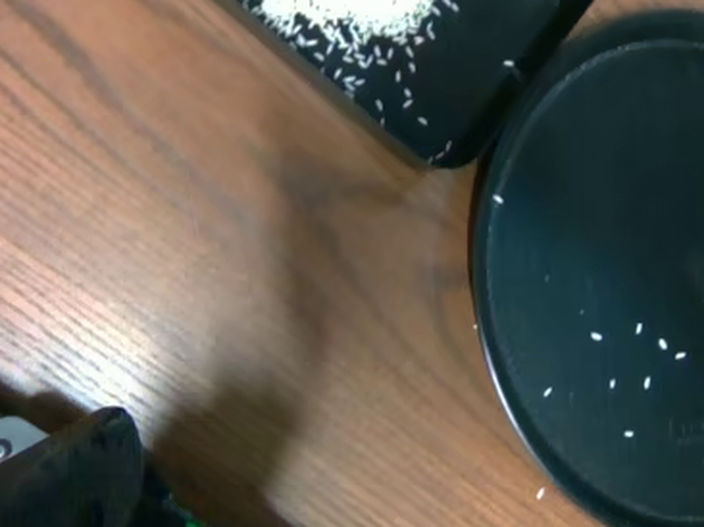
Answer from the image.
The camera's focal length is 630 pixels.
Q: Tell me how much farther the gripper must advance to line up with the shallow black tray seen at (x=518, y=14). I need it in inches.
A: 14.0 in.
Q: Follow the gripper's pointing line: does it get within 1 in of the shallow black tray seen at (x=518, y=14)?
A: Nope.
